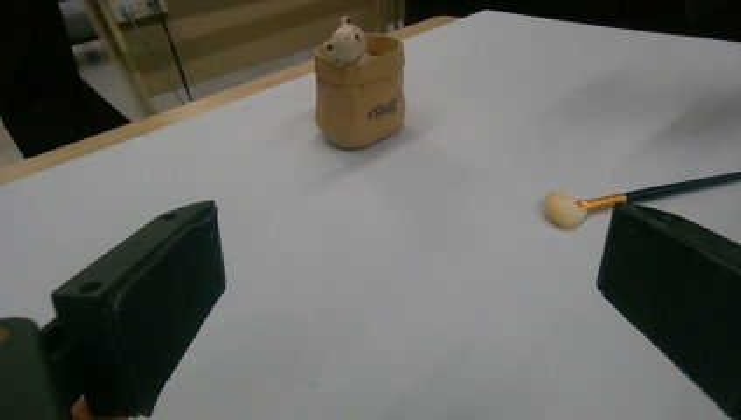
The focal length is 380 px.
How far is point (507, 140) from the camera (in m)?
0.335
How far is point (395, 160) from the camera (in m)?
0.325
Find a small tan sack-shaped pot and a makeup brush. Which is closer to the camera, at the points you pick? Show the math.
Small tan sack-shaped pot: pixel (362, 93), depth ~ 30.9 cm
Makeup brush: pixel (603, 203), depth ~ 25.4 cm
Comparison: 25.4 < 30.9
Closer: makeup brush
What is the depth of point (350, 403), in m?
0.174
